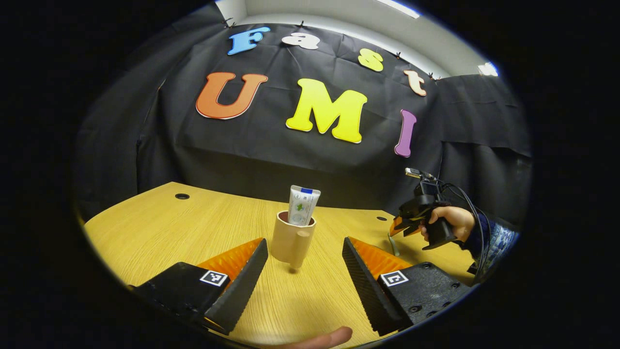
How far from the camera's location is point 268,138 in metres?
0.58

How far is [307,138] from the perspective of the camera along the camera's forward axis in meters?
0.61

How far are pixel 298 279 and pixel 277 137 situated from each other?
0.54 m

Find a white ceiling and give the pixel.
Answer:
(340, 16)

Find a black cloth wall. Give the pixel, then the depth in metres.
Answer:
(271, 160), 0.588 metres

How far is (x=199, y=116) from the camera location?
0.48 metres

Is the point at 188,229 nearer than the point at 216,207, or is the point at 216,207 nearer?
the point at 188,229

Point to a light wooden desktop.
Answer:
(159, 228)

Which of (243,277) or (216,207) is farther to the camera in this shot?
(216,207)

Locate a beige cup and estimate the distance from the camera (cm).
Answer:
(291, 239), 24.3 cm

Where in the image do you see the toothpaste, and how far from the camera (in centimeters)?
(303, 205), 24.3 centimeters

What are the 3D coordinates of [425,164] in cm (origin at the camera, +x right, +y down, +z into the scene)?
(69.8, -9.0, 72.6)

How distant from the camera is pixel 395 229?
0.34m

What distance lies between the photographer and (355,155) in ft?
2.19

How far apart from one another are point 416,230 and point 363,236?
164 mm

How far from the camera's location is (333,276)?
0.712ft

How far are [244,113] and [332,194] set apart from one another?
1.794 ft

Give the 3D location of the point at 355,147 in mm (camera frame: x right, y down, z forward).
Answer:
(215, -156, 665)

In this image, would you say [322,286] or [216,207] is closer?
[322,286]

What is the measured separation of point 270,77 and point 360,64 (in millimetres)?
538

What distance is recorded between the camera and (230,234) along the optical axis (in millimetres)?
283

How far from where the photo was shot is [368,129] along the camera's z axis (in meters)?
0.67
